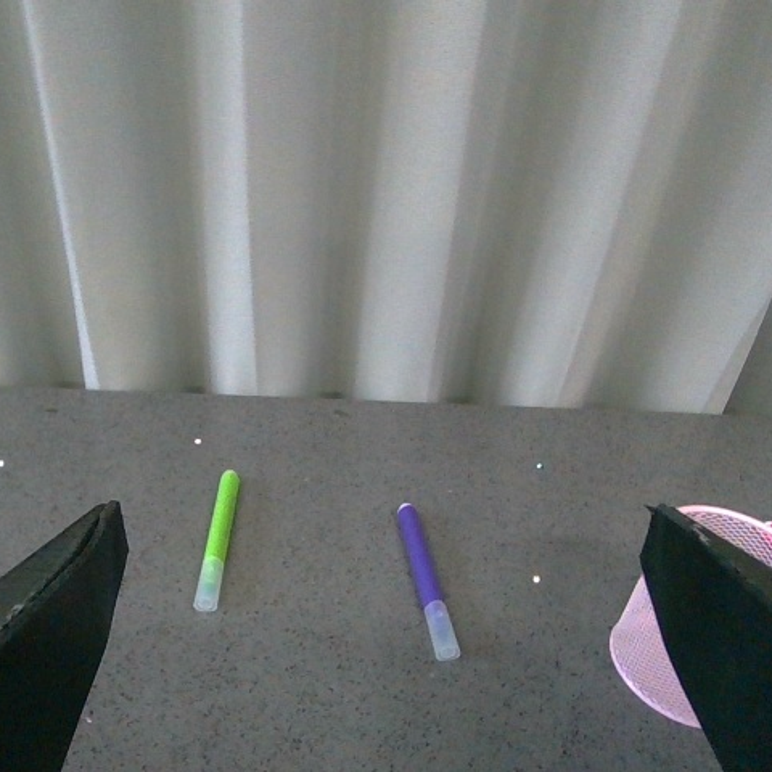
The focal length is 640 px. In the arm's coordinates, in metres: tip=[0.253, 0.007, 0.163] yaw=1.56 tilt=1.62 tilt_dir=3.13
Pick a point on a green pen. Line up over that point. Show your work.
Green pen: pixel (219, 539)
Going straight down, the gripper lands: below the image
Offset right in the image ≈ -0.074 m
Offset up in the image ≈ 0.288 m
Image right, in the arm's axes = (cos(yaw), sin(yaw)) = (cos(1.56), sin(1.56)) = (0.011, 1.000)
Image up, in the arm's axes = (-sin(yaw), cos(yaw)) = (-1.000, 0.011)
Move = offset right × image right + offset up × image up = -0.074 × (0.011, 1.000) + 0.288 × (-1.000, 0.011) = (-0.289, -0.071) m
Goal = tip + move = (0.253, 0.007) + (-0.289, -0.071) = (-0.036, -0.064) m
Distance to move = √((-0.289)² + (-0.071)²) = 0.298 m
Lined up before the move (within 0.02 m)? 0.298 ≥ 0.02, so no
